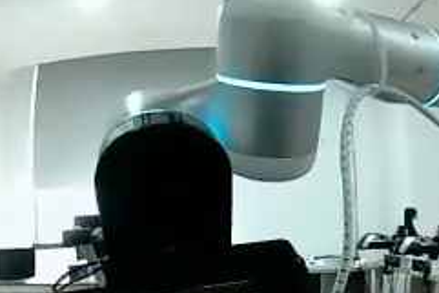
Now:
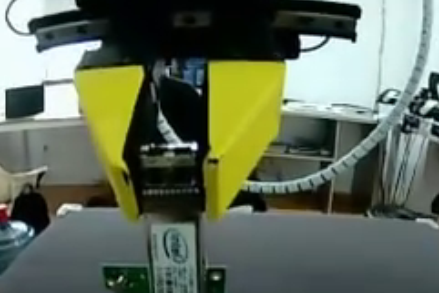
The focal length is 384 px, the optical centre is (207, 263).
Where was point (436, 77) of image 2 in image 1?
[410, 212]
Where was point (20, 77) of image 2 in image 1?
[12, 238]
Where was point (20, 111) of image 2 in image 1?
[12, 274]
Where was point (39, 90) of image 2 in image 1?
[29, 253]
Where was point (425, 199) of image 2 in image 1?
out of view
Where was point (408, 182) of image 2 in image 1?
out of view
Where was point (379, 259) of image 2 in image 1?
out of view
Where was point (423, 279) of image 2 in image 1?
out of view
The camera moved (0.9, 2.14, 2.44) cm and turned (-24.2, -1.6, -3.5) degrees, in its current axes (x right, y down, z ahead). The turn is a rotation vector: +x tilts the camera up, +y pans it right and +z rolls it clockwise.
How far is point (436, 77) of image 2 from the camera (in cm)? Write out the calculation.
Match in image 1: (410, 212)
Lens distortion: too large to triangulate
Estimated depth ~ 174.6 cm
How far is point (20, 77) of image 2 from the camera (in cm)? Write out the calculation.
Match in image 1: (12, 238)
Lens distortion: too large to triangulate
Estimated depth ~ 268.8 cm
